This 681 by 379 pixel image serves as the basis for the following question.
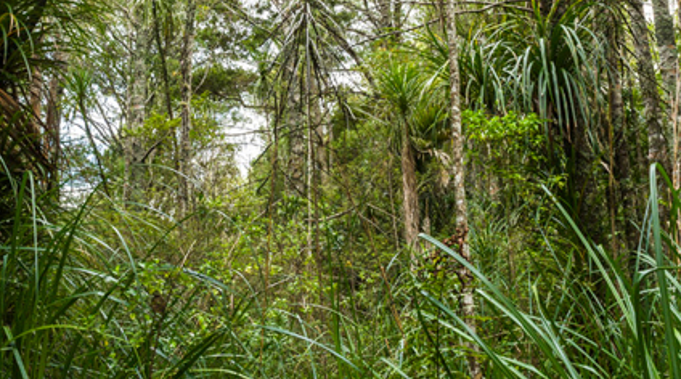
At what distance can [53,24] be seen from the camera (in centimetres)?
200

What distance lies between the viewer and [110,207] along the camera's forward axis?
7.34 ft

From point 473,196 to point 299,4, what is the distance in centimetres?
171

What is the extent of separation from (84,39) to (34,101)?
33 centimetres

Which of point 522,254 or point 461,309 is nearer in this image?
point 461,309

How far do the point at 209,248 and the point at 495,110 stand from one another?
6.12ft

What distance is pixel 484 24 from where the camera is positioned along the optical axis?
398 cm

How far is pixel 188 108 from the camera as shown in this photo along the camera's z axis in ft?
25.0

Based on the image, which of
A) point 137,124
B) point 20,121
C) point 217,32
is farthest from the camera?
point 217,32

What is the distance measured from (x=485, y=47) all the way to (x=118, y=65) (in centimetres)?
210

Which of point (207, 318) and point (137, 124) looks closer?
point (207, 318)

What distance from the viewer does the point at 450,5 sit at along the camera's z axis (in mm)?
2432

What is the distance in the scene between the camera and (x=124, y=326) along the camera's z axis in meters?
2.29

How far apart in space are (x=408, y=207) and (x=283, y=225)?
4.03 feet

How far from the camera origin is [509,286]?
2807mm

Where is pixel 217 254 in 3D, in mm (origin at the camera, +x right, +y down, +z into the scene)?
(-756, 394, 3680)

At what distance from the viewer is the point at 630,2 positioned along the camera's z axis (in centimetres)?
379

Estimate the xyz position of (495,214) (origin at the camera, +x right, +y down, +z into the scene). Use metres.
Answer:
(1.02, 0.16, 4.13)

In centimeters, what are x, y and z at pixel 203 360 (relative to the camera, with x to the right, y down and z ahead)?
(-52, 63, 226)

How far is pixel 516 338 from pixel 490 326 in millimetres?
121

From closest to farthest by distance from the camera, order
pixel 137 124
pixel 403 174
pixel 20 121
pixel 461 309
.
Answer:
1. pixel 20 121
2. pixel 461 309
3. pixel 403 174
4. pixel 137 124

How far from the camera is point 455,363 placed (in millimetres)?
2219
